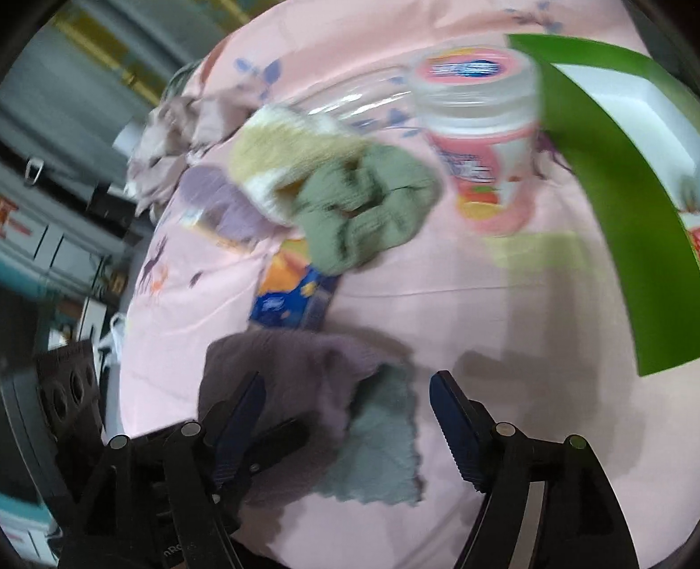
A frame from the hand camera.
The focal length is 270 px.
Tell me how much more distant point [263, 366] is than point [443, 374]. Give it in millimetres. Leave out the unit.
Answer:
44
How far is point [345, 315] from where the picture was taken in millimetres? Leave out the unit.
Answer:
179
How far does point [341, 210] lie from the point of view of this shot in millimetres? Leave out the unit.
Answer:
163
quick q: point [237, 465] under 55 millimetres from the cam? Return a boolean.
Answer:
false
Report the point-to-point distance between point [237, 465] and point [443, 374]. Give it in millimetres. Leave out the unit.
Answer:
85
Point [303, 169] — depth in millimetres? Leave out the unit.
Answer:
158
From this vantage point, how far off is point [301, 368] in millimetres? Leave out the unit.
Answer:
145
